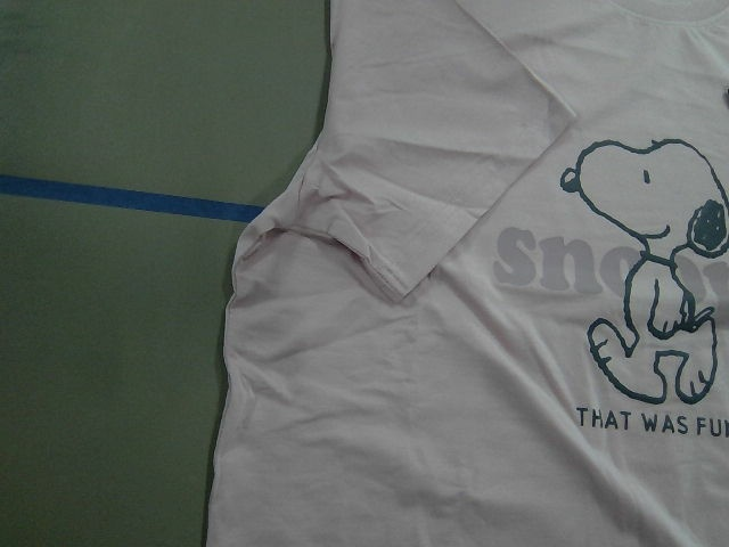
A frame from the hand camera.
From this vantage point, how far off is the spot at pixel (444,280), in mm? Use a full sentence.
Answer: From the lens, the spot at pixel (444,280) is about 300 mm away.
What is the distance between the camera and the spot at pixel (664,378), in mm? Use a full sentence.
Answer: The distance from the camera to the spot at pixel (664,378) is 314 mm.
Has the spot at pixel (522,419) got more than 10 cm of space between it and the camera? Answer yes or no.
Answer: Yes.
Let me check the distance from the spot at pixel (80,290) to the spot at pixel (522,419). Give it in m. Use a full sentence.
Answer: The spot at pixel (80,290) and the spot at pixel (522,419) are 0.241 m apart.
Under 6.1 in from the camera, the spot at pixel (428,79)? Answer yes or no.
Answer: No.
